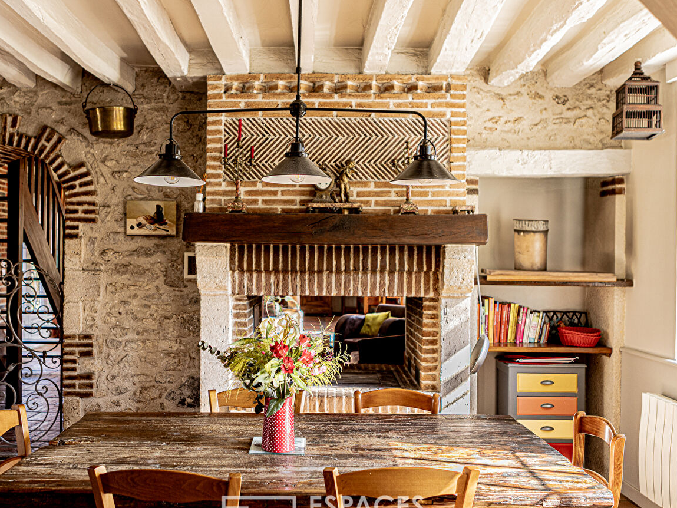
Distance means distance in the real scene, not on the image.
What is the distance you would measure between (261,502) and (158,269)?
2632mm

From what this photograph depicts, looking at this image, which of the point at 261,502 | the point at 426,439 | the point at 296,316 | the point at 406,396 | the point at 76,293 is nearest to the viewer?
the point at 261,502

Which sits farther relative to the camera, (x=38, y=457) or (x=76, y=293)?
(x=76, y=293)

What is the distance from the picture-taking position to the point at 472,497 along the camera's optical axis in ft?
6.23

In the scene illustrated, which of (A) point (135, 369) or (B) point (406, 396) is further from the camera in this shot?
(A) point (135, 369)

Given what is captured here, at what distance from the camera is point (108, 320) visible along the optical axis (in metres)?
4.32

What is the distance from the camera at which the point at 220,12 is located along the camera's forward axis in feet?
9.64

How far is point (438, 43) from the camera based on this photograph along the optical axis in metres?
3.41

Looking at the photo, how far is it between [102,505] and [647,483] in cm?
317

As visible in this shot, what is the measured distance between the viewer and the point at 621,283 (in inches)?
159

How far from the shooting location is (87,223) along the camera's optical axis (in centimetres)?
431

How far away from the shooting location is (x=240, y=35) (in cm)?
342

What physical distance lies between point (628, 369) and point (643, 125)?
1.66m

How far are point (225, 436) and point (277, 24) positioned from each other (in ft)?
7.49

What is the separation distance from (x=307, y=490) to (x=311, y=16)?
7.24ft

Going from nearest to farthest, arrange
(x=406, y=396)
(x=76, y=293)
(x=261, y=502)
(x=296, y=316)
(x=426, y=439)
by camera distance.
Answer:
(x=261, y=502), (x=426, y=439), (x=406, y=396), (x=76, y=293), (x=296, y=316)

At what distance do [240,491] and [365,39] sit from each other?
2.63 metres

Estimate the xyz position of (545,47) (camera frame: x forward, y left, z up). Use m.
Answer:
(3.28, -1.13, 1.13)

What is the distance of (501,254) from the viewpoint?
14.9 ft

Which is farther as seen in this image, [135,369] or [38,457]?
[135,369]

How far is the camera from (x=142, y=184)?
4307 millimetres

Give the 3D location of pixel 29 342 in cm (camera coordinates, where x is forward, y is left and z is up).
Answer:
(445, 230, -65)

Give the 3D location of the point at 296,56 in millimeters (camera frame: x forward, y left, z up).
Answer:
(3573, 249, 1174)
